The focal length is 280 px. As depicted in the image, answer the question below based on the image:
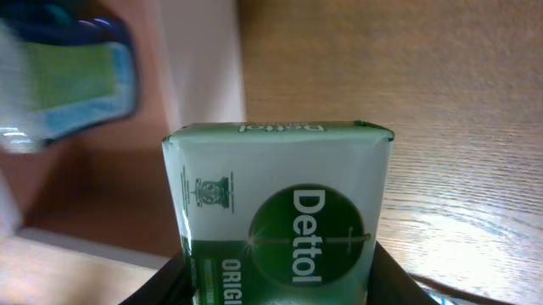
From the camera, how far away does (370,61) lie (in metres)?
0.189

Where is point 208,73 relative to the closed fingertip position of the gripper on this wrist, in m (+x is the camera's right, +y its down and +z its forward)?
(-0.038, -0.084, 0.077)

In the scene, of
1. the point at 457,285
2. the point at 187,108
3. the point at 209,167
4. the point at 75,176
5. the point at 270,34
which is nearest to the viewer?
the point at 209,167

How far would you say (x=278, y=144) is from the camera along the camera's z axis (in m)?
0.063

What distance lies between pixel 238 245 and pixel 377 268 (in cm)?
3.5

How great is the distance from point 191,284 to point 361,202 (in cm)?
5.3

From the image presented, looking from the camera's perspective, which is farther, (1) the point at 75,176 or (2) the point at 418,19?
(1) the point at 75,176

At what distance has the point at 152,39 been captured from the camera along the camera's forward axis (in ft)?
0.757

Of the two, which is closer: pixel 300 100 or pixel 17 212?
pixel 300 100

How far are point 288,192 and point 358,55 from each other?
15.7 centimetres

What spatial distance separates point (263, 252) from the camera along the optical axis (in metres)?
0.068

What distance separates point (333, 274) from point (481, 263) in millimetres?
219

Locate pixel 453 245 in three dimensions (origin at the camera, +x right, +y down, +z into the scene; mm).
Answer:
(147, 75, 218)

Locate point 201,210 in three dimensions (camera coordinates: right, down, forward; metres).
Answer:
(-0.016, 0.014, 0.066)

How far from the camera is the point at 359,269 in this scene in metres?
0.070

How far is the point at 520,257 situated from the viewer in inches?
8.12

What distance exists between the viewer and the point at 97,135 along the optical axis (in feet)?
0.931

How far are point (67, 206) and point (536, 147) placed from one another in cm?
39.7

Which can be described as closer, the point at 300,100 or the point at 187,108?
the point at 187,108

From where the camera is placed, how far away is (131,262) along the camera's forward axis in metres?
0.199

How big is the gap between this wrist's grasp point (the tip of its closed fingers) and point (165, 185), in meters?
0.212

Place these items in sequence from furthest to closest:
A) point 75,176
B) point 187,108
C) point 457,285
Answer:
point 75,176 → point 457,285 → point 187,108

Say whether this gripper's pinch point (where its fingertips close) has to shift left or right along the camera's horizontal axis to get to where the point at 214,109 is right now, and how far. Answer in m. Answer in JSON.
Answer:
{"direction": "left", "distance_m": 0.035}

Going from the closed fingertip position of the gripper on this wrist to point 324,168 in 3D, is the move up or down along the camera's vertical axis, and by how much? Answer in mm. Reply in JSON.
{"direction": "up", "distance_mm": 31}

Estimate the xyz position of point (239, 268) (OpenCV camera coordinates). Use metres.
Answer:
(-0.007, 0.030, 0.069)

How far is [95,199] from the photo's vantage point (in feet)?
0.963
